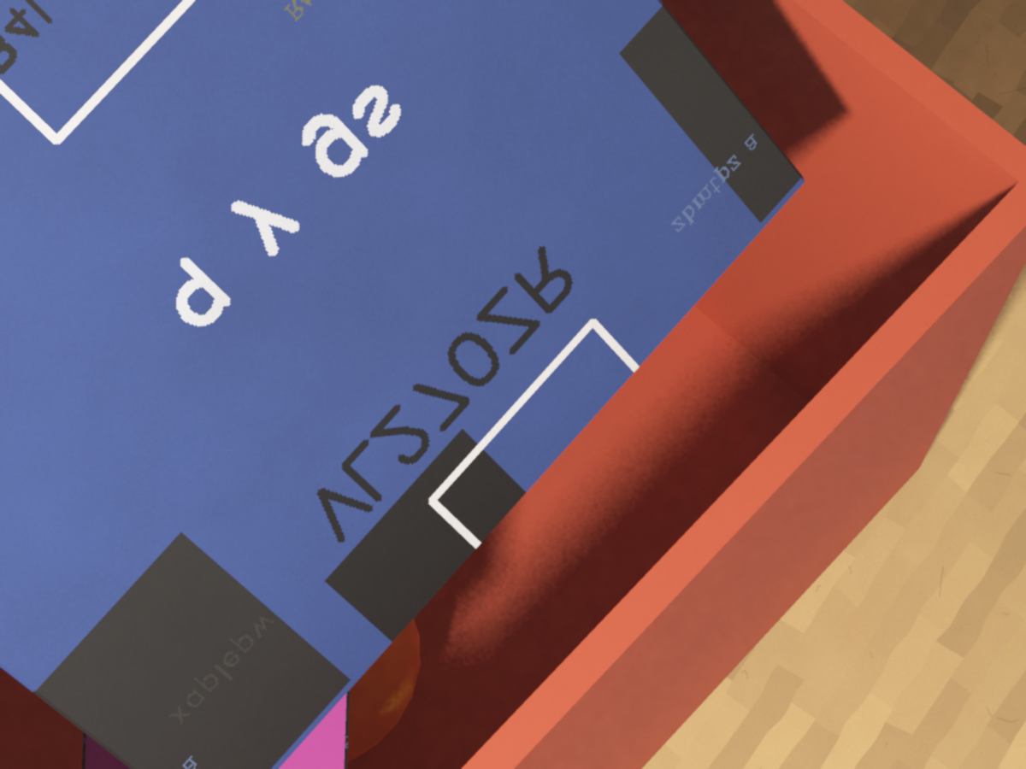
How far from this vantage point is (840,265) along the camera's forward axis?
69.8 cm

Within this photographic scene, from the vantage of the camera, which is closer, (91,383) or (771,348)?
(91,383)

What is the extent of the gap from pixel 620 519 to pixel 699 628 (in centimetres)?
15.9

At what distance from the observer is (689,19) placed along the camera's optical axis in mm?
652

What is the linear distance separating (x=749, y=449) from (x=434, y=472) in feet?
0.832

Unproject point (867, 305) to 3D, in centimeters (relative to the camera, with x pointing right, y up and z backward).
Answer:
(10.2, 2.3, -70.5)

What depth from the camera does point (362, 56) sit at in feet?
1.696

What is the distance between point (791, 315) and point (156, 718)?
28.4 centimetres

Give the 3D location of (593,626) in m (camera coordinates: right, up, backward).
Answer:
(0.025, -0.076, -0.770)

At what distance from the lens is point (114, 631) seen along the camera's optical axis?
530mm

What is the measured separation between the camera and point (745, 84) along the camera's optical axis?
2.154ft

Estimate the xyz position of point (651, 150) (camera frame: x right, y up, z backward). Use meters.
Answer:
(0.031, 0.053, -0.557)

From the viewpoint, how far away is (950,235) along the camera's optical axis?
0.633 meters

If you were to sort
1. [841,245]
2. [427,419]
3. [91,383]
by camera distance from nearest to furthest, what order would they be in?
[91,383], [427,419], [841,245]

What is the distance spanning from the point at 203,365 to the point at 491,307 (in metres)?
0.068

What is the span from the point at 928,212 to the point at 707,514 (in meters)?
0.124

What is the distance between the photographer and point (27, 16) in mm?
482

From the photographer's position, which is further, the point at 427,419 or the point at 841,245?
the point at 841,245

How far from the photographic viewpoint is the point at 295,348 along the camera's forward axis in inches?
20.86

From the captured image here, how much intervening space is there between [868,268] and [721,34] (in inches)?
3.34

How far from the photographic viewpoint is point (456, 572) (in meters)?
0.776

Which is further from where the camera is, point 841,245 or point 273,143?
point 841,245

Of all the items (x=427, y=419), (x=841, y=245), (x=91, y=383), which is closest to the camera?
(x=91, y=383)
